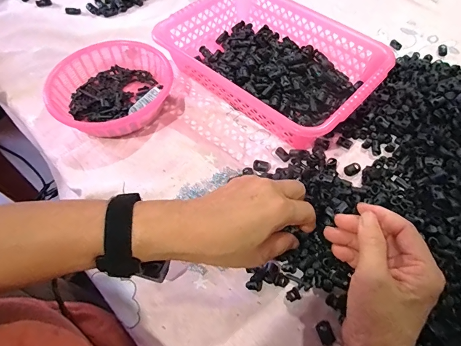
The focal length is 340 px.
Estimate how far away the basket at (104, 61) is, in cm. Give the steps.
Opposite edges: (43, 89), (170, 89)
True size ≈ 18.5 cm
Size in the image = 170 - 43 = 127 px
Depth = focal length × true size / size in the image = 340 × 18.5 / 127 = 49.5 cm
